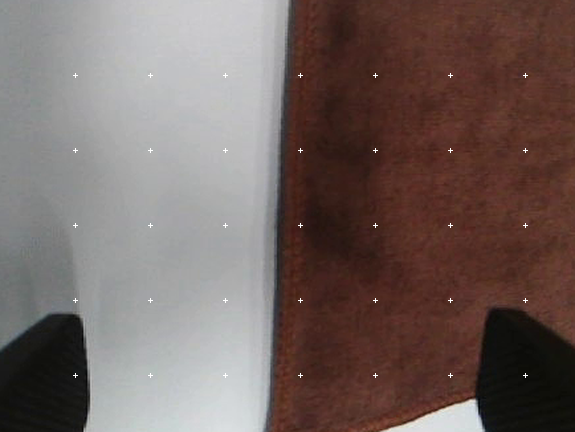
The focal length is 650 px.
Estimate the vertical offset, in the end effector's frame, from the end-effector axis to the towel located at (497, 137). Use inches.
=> 0.8in up
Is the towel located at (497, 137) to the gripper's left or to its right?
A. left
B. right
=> B.
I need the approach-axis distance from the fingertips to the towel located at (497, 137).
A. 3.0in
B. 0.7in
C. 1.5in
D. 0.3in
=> A.
